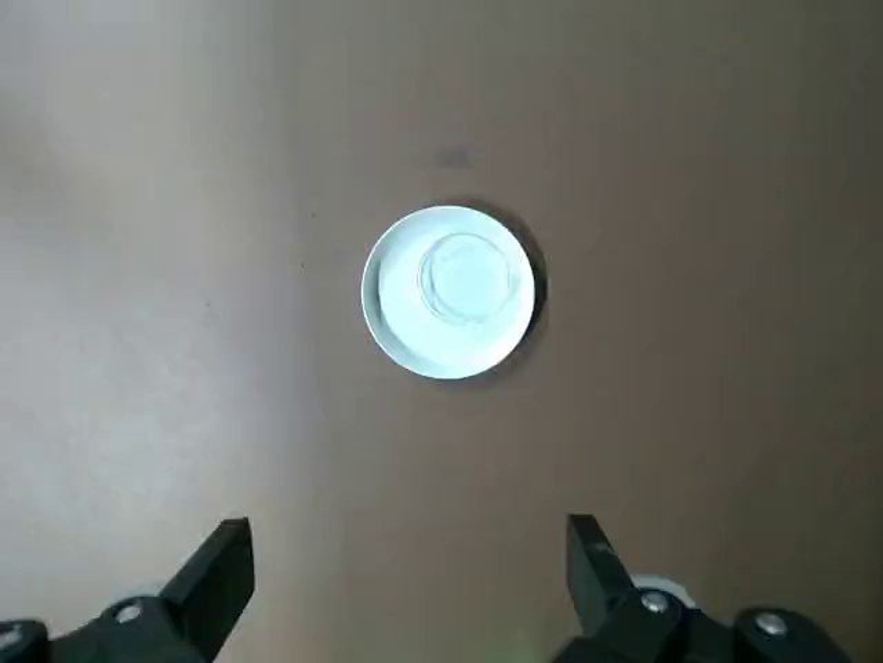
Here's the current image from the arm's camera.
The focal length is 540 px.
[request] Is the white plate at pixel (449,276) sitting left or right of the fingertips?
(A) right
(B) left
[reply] (A)
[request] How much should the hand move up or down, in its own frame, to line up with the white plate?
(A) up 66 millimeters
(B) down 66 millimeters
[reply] (A)
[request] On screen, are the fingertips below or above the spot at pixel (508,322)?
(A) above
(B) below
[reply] (B)
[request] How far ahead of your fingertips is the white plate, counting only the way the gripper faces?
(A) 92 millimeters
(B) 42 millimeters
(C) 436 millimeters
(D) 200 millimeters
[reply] (C)
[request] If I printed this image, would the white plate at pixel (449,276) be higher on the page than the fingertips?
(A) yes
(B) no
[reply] (A)
